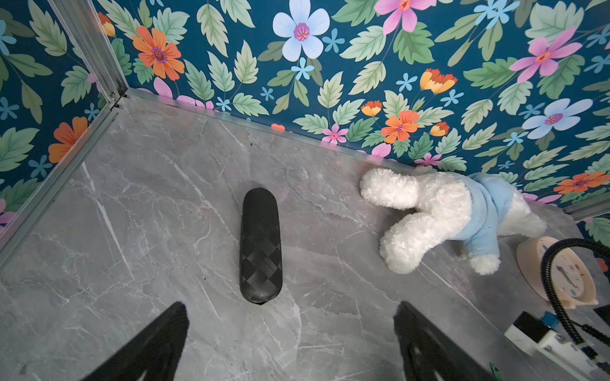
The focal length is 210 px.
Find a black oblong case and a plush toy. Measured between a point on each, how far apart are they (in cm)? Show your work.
Black oblong case: at (259, 245), depth ≈ 31.0 cm
Plush toy: at (473, 208), depth ≈ 35.2 cm
Offset in the image plane ≈ 35.1 cm
Depth offset = 35.2 − 31.0 = 4.2 cm
Total distance = √(offset in the image plane² + depth offset²) = √(35.1² + 4.2²) = 35.4 cm
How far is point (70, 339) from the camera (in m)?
0.24
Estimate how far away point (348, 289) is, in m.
0.35
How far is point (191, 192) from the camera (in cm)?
36.1
